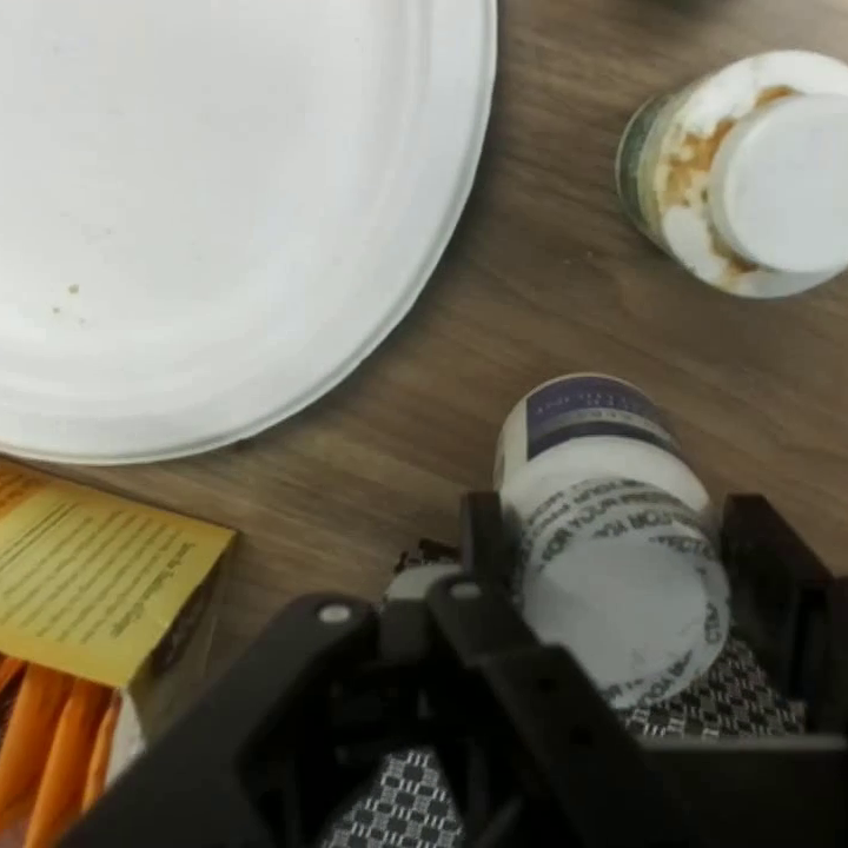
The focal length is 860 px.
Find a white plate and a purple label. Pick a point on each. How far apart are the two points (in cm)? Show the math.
White plate: pixel (81, 210), depth ~ 23.6 cm
Purple label: pixel (583, 404), depth ~ 19.3 cm
Difference across the image ~ 14.2 cm
Depth difference = 23.6 - 19.3 = 4.3 cm
Total distance = sqrt(difference across the image**2 + depth difference**2) = sqrt(14.2**2 + 4.3**2) = 14.8 cm
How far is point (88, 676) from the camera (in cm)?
18.8
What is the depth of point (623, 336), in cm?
23.7
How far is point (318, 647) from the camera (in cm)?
11.0
